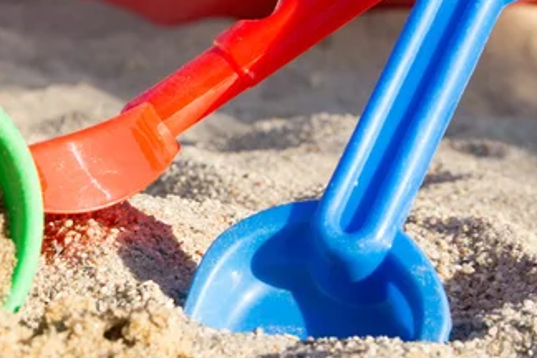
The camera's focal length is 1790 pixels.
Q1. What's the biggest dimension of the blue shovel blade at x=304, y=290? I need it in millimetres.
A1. 86

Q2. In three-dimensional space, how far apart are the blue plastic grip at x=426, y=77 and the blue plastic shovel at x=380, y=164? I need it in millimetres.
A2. 35

